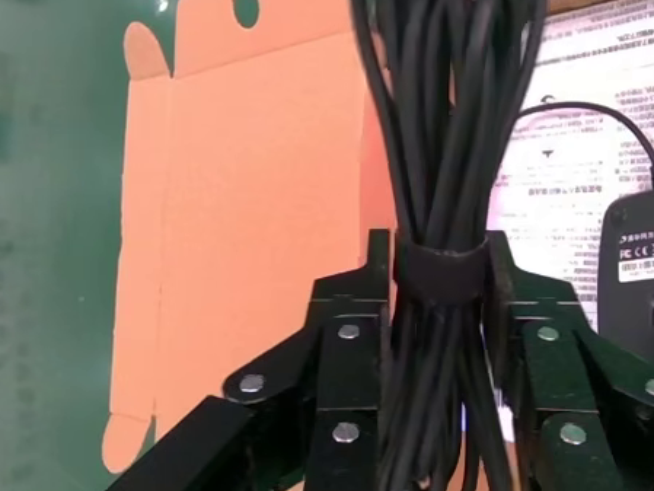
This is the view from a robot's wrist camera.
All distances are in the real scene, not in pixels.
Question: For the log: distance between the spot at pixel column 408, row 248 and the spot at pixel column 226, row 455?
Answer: The direct distance between the spot at pixel column 408, row 248 and the spot at pixel column 226, row 455 works out to 66 mm.

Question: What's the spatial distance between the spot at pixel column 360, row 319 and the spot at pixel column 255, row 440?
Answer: The actual distance between the spot at pixel column 360, row 319 and the spot at pixel column 255, row 440 is close to 33 mm.

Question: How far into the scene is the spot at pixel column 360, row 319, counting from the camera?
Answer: Looking through the camera, the spot at pixel column 360, row 319 is about 126 mm away.

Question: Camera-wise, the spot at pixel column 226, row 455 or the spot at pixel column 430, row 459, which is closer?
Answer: Of the spot at pixel column 226, row 455 and the spot at pixel column 430, row 459, the one in front from the camera's view is the spot at pixel column 226, row 455.

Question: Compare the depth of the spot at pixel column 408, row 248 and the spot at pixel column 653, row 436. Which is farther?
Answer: For the spot at pixel column 408, row 248 versus the spot at pixel column 653, row 436, the deeper object is the spot at pixel column 408, row 248.

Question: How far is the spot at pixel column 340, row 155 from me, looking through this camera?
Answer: Along the camera's viewing axis, the spot at pixel column 340, row 155 is 335 mm out.

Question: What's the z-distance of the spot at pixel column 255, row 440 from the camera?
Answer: The camera's distance to the spot at pixel column 255, row 440 comes out to 103 mm.

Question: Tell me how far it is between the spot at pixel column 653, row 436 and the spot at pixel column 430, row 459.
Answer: The distance from the spot at pixel column 653, row 436 to the spot at pixel column 430, row 459 is 64 mm.

